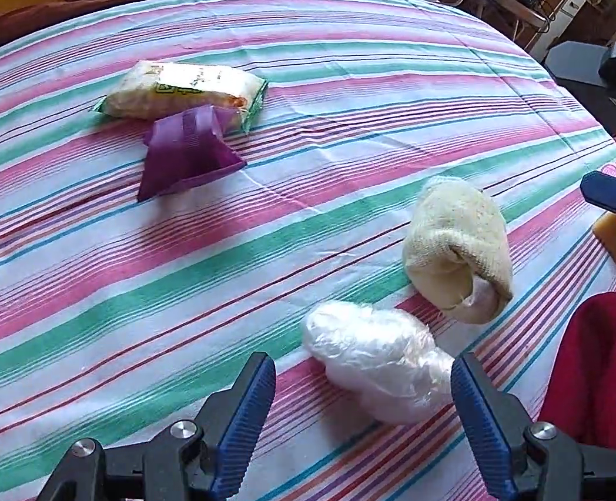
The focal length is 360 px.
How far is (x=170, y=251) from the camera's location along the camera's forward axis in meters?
0.163

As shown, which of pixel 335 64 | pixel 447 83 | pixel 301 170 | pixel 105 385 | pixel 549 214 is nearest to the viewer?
pixel 105 385

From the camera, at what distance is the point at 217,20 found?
0.293 m

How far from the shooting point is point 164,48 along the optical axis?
0.253 metres

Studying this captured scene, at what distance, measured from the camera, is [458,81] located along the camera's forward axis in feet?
1.099

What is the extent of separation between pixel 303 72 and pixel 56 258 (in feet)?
0.741

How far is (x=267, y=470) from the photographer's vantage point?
119mm

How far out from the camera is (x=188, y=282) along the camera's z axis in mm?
157

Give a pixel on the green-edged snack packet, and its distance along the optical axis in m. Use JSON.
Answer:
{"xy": [182, 92], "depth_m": 0.193}

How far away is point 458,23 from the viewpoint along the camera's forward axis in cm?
46.8

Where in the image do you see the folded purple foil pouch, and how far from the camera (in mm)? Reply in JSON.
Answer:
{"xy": [185, 151], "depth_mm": 159}

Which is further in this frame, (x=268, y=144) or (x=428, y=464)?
(x=268, y=144)

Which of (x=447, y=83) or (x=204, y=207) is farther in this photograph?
(x=447, y=83)

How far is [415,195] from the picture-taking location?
0.218 metres

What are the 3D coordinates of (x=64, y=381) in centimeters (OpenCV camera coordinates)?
(-10.3, 5.2, 11.8)

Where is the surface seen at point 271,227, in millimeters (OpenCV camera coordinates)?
(-19, -11, 183)

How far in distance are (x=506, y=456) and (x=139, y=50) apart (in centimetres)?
33.7

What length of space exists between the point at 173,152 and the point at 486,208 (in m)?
0.156
